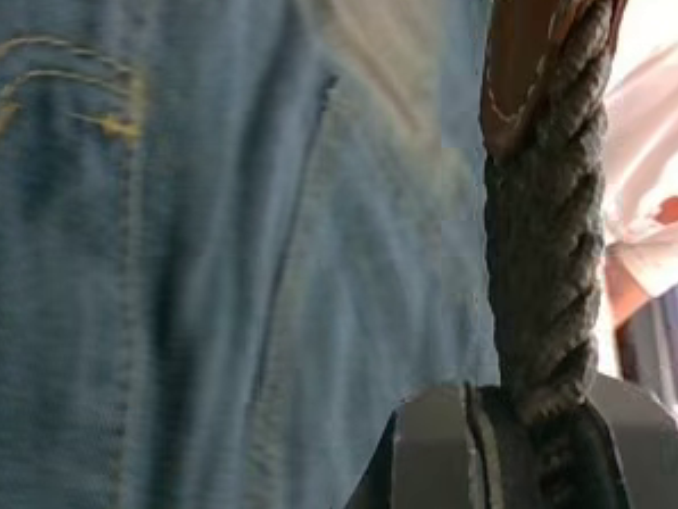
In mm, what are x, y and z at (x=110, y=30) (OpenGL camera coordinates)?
(-49, 48, -210)

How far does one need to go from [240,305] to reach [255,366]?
1.6 centimetres

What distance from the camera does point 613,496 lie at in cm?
6.4

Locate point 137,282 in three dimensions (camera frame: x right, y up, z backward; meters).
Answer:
(-0.043, -0.007, -0.200)

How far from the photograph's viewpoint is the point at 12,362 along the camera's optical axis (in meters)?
0.168

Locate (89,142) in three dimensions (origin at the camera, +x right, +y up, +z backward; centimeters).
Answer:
(-5.1, 2.3, -19.8)

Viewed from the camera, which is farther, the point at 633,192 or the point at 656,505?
the point at 633,192

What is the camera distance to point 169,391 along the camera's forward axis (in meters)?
0.201

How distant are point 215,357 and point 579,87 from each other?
15.6 cm

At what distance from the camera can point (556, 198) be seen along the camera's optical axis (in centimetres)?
7.6

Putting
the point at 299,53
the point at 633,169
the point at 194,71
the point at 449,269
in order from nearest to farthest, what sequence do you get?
the point at 194,71 → the point at 299,53 → the point at 449,269 → the point at 633,169

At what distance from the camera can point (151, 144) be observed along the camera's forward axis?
0.215m

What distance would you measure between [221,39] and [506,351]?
18.5cm

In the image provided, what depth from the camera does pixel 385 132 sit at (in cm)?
32.8

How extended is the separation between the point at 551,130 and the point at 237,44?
0.191 m

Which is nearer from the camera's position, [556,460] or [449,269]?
[556,460]

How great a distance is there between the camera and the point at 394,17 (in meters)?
0.363

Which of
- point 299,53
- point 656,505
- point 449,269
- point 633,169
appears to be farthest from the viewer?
point 633,169

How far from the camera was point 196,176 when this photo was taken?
0.228 meters

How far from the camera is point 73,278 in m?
0.186

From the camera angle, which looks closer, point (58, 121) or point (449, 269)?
point (58, 121)

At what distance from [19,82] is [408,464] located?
0.142m
